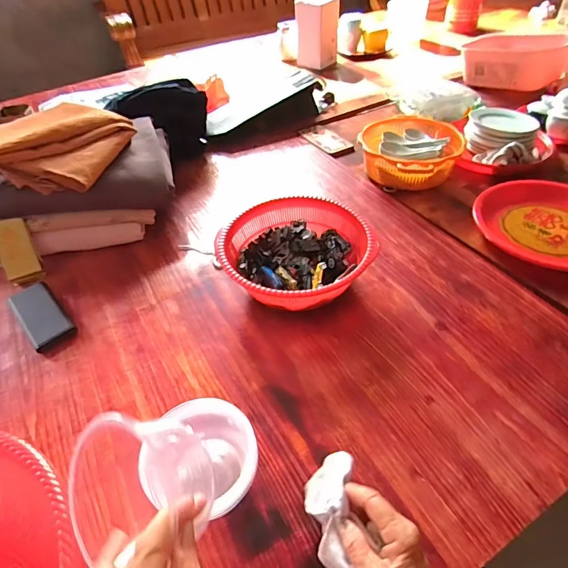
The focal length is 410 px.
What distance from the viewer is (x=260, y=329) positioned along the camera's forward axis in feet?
2.035

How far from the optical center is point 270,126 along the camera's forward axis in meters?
1.041

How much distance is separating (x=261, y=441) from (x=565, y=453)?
0.353 metres

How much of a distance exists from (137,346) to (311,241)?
32.0 centimetres

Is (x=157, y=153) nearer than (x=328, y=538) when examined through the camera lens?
No

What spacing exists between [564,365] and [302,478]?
1.255 feet

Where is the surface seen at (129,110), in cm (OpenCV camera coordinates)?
(-33.9, -38.0, 89.3)

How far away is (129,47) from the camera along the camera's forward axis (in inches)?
84.03

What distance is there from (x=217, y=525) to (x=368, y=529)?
16.4cm

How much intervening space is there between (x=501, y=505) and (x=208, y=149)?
3.068 ft

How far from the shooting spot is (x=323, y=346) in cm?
58.6

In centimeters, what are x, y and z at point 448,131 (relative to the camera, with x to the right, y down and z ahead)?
(36.4, -33.9, 90.6)

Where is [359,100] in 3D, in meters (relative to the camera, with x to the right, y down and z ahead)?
(0.218, -0.532, 1.187)

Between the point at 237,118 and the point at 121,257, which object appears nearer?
the point at 121,257

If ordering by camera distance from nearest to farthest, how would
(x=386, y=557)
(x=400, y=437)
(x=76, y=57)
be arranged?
1. (x=386, y=557)
2. (x=400, y=437)
3. (x=76, y=57)

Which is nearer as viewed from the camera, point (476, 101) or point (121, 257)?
point (121, 257)

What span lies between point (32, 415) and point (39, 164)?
1.317 ft

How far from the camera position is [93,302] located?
0.676 m

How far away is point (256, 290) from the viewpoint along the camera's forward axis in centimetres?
56.4

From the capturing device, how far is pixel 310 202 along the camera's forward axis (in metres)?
0.690

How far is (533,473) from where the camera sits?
1.502 ft

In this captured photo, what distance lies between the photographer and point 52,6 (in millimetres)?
2171

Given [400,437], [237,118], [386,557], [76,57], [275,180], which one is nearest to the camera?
[386,557]
